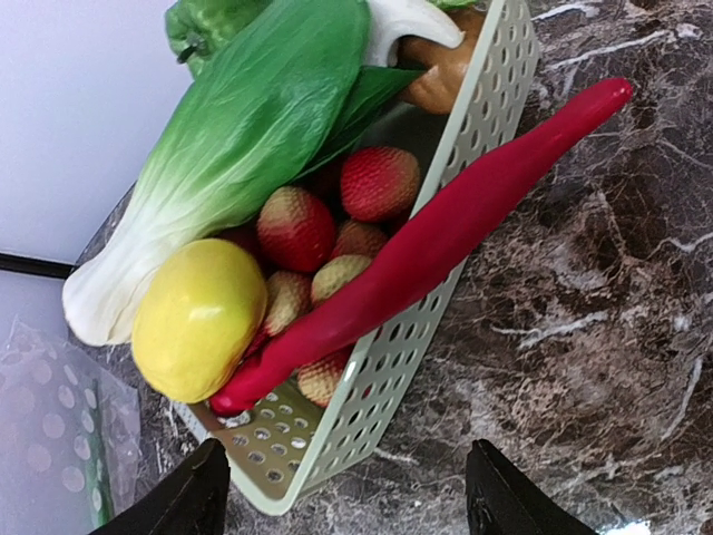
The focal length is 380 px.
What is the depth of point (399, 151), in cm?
17.1
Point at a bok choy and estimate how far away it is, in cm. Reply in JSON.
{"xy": [253, 119], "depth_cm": 14.3}
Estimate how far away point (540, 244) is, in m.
0.177
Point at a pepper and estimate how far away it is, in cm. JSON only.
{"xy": [469, 208], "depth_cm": 10.0}
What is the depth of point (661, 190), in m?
0.141
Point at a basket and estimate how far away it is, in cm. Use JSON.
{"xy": [293, 445], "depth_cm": 19.7}
